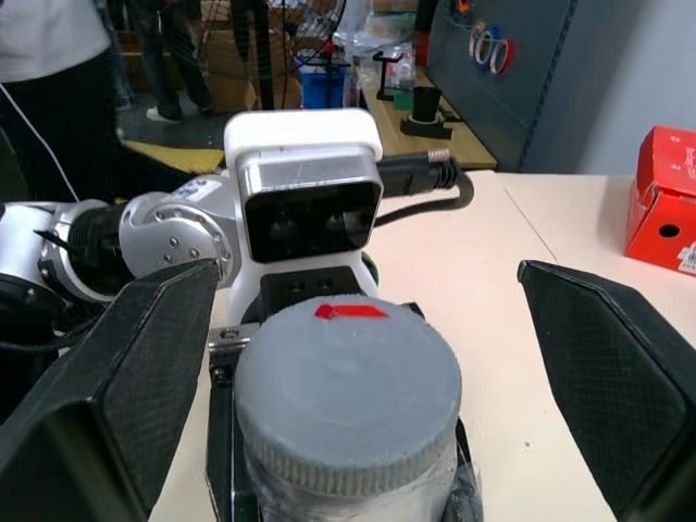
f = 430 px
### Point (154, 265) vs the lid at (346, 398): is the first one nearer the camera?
no

